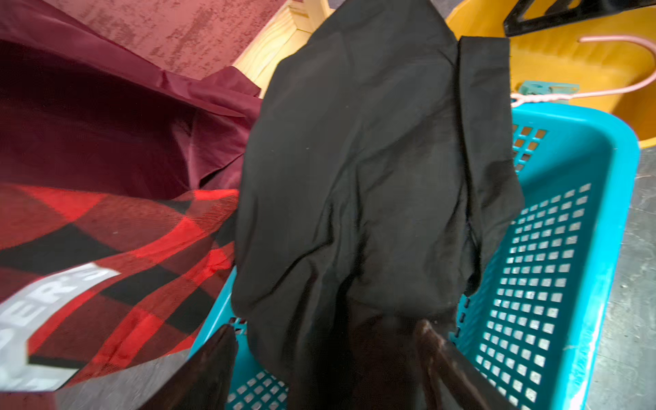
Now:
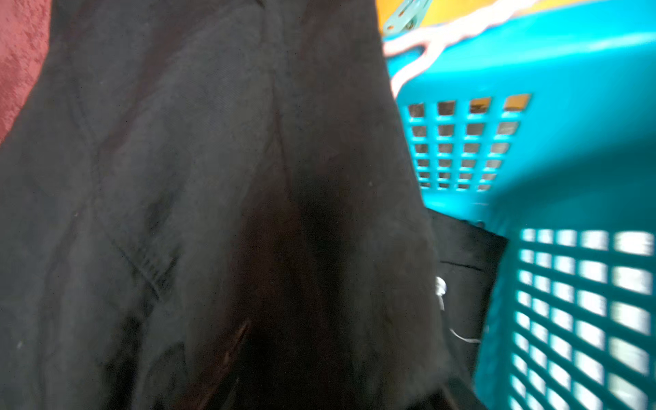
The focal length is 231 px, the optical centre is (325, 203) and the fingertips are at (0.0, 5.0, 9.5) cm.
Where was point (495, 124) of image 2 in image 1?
[528, 142]
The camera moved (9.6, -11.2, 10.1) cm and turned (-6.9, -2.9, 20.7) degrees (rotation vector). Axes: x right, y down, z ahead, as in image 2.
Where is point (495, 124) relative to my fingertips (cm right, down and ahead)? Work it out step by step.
Match in image 1: (528, 142)
Lens distortion: small
With the camera's turn undone = (528, 142) rotated by (6.9, 2.9, -20.7) degrees = (519, 29)
Shift in y = 29 - 124 = -95 px
Pixels from centre = 29 - 203 = -174 px
Depth = (focal length * move down - pixels from centre * move ahead) / shift = (231 * (-11.2) - (-174) * 10.1) / (-95) = (-2587.2 - (-1757.4)) / (-95) = -829.8 / (-95) = 8.7 cm
Right of the camera ≈ 6.5 cm
Down from the camera ≈ -2.8 cm
Offset = (right, down, depth) - fingertips = (6.5, -2.8, 8.7) - (0.0, 5.0, 9.5) = (6.5, -7.8, -0.8) cm
Between the fingers? no
